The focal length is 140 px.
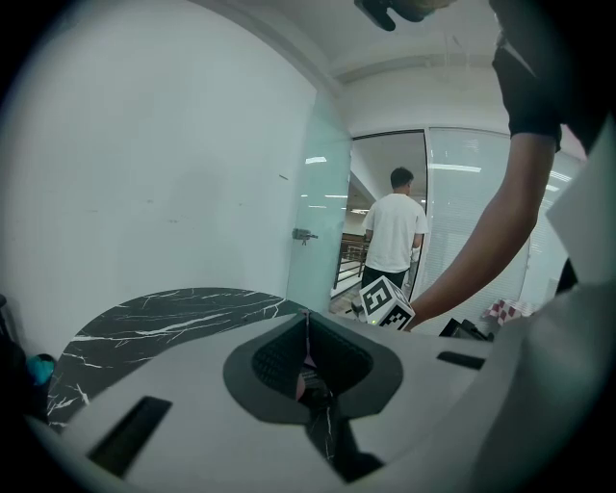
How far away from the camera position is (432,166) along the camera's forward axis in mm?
957

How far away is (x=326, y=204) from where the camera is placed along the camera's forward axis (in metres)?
1.302

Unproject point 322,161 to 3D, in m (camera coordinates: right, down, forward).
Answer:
(0.140, -0.728, 1.146)

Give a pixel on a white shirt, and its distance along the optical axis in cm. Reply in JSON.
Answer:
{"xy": [394, 236], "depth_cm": 112.4}

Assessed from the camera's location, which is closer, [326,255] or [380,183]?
[326,255]

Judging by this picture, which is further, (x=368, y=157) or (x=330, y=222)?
(x=368, y=157)

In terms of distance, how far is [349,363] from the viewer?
6.2 centimetres

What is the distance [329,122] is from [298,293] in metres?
1.596

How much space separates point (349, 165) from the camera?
1.485 meters

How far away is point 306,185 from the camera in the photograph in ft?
3.517

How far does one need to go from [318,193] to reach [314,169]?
0.193m

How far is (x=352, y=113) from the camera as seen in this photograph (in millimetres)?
1304

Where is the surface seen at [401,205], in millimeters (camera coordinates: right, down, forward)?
(805, -339, 1080)

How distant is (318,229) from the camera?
4.195ft

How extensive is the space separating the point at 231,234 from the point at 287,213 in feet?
1.341

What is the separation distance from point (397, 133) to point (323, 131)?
81.9 cm

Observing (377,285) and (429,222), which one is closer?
(377,285)

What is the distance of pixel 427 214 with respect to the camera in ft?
3.403
